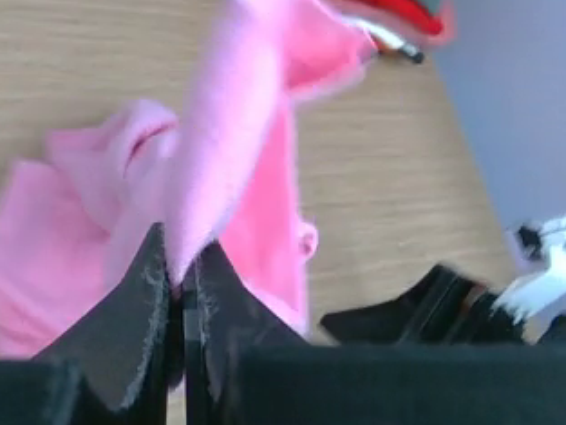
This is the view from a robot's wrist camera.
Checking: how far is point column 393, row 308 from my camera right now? 20.5 in.
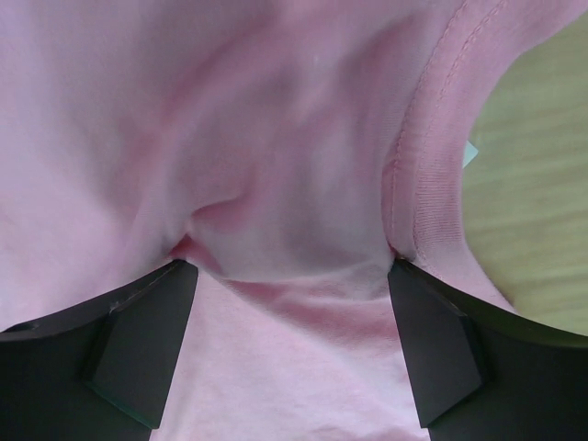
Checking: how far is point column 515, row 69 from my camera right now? 4.1 in.
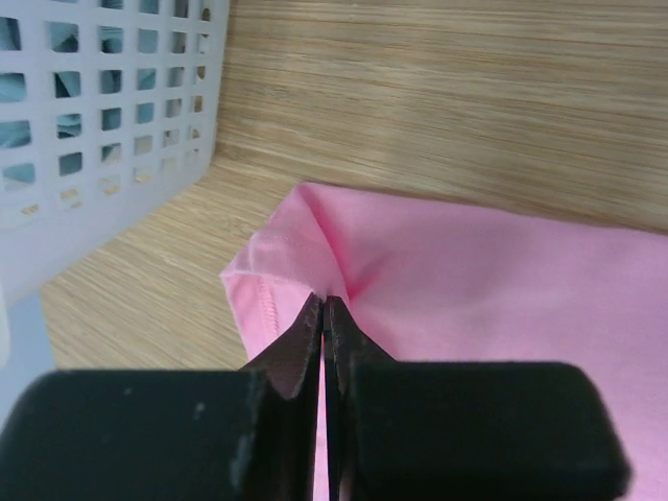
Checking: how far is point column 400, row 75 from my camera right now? 5.2 in.
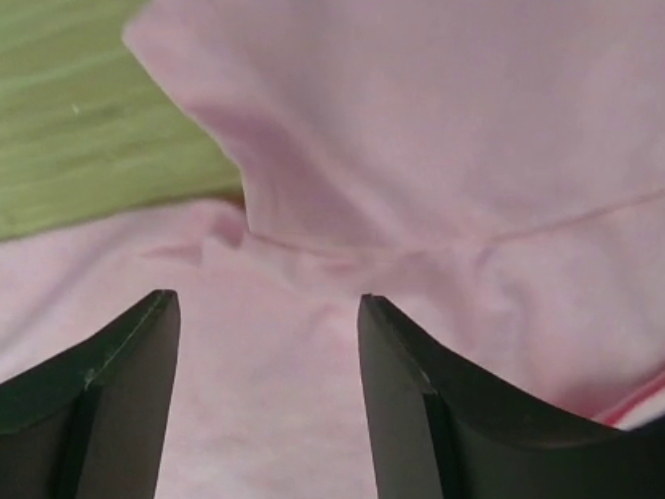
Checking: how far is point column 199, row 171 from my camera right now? 9.9 in.
